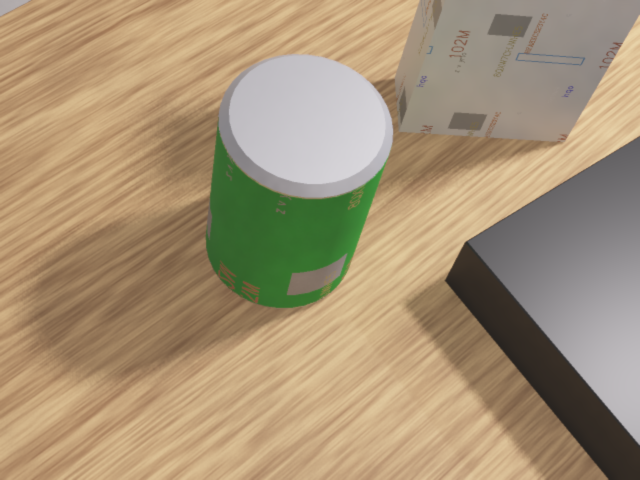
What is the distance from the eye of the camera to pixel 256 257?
1.596 feet

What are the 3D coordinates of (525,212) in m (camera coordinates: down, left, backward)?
(-0.013, -0.100, -0.528)

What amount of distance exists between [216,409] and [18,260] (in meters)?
0.121

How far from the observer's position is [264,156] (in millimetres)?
439

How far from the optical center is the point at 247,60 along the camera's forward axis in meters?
0.603

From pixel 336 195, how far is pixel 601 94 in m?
0.254

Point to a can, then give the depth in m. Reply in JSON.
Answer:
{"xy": [294, 178], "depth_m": 0.436}

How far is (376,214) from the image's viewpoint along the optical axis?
564mm

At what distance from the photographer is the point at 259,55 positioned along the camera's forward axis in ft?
1.988

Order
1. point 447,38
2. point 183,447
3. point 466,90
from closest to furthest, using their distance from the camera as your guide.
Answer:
point 183,447
point 447,38
point 466,90

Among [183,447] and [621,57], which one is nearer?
[183,447]

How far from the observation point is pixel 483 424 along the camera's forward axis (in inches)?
20.25

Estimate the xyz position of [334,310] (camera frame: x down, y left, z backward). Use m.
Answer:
(0.035, -0.007, -0.533)

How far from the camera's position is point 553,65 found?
54.6 centimetres

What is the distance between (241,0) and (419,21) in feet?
0.399

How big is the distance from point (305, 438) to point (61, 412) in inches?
4.37

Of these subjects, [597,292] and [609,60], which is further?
[609,60]

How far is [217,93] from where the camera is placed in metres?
0.589
